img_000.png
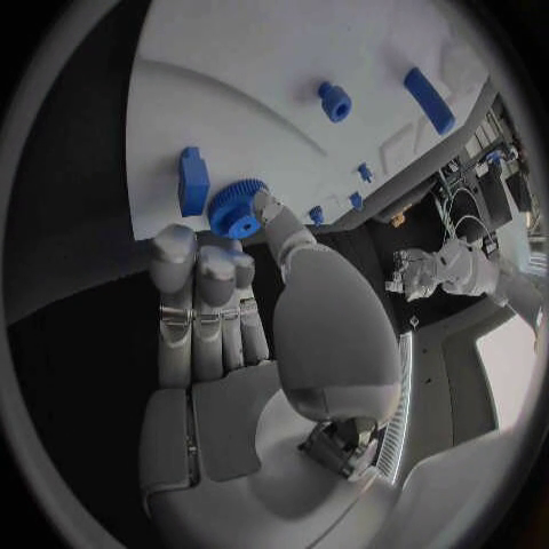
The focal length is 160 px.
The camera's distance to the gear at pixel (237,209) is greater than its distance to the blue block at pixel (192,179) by 0.055 m.
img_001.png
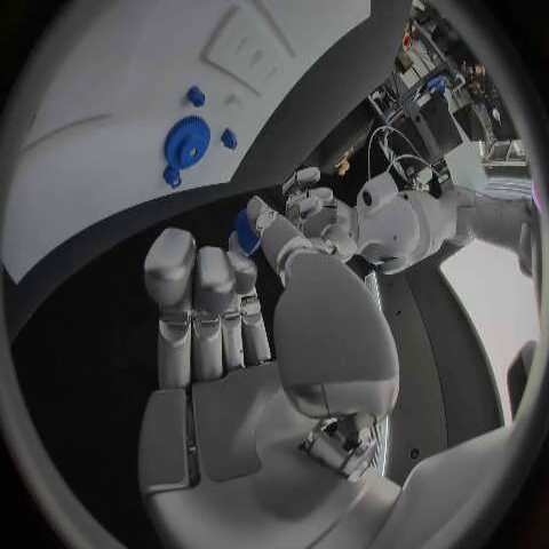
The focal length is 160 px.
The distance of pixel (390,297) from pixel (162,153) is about 2.654 m.
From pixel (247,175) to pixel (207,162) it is 0.177 m.
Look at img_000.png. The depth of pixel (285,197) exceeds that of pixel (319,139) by 0.067 m.
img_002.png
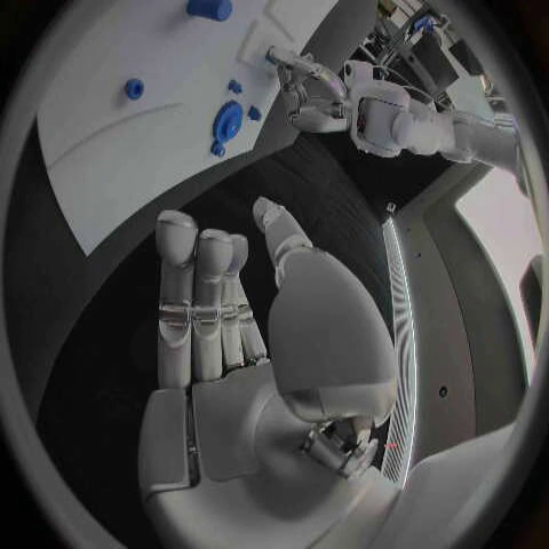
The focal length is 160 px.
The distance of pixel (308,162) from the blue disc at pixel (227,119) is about 1.720 m.
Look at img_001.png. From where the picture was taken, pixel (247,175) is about 0.368 m away.
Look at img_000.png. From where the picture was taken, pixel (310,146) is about 0.106 m away.
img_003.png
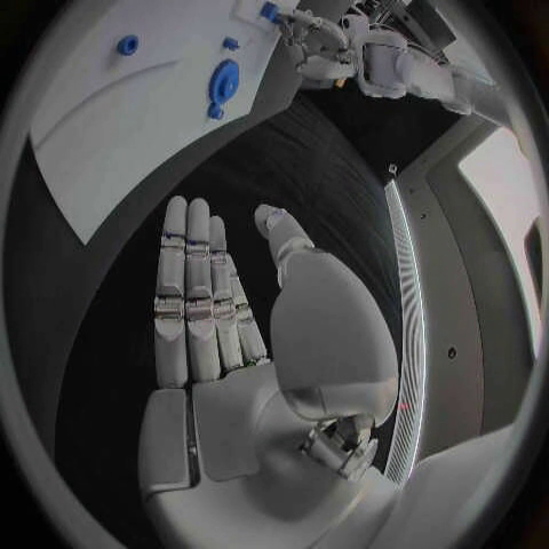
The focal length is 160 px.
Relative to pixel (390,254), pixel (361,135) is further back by 0.524 m.
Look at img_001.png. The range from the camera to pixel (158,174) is 0.149 m.
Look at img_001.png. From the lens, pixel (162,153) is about 0.132 m away.
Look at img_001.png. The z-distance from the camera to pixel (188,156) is 0.144 m.
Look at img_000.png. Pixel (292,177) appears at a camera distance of 0.136 m.
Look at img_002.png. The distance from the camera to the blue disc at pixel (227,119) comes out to 0.179 m.
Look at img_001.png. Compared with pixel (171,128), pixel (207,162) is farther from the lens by 0.094 m.
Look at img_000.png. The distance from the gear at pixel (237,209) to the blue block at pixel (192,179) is 0.057 m.
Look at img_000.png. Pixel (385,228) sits 2.112 m from the camera.
